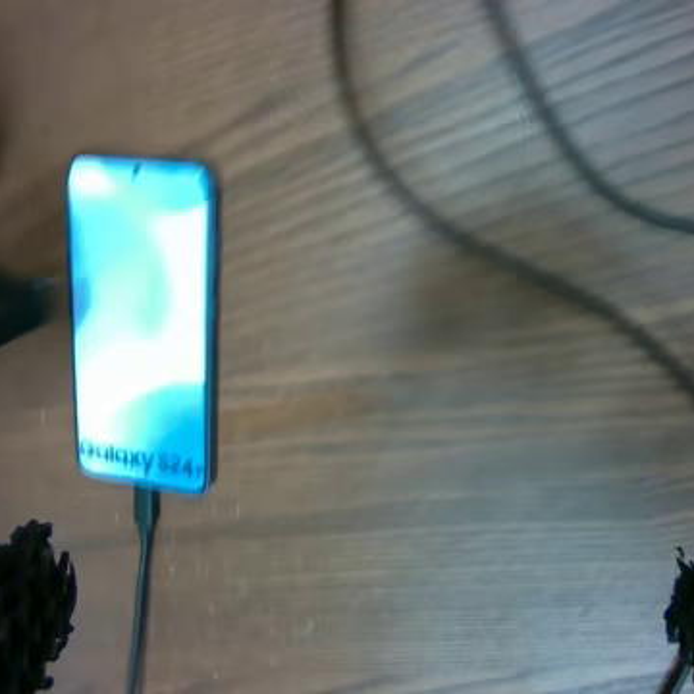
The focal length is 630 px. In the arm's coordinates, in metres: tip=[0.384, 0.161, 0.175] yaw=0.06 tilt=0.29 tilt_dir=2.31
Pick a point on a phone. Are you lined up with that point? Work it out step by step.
Phone: at (143, 201)
Going straight down, the gripper lands at: (468, 342)
Offset right in the picture: about -0.147 m
Offset up in the picture: about 0.059 m
Picture right, in the arm's axes = (cos(yaw), sin(yaw)) = (cos(0.06), sin(0.06)) = (0.998, 0.060)
Picture up, in the arm's axes = (-sin(yaw), cos(yaw)) = (-0.060, 0.998)
Move = offset right * picture right + offset up * picture up = -0.147 * (0.998, 0.060) + 0.059 * (-0.060, 0.998) = (-0.150, 0.050) m
Goal = tip + move = (0.384, 0.161) + (-0.150, 0.050) = (0.234, 0.211) m
Length of the move = sqrt((-0.150)^2 + 0.050^2) = 0.158 m
Lined up (within 0.02 m)? 0.158 >= 0.02, so no
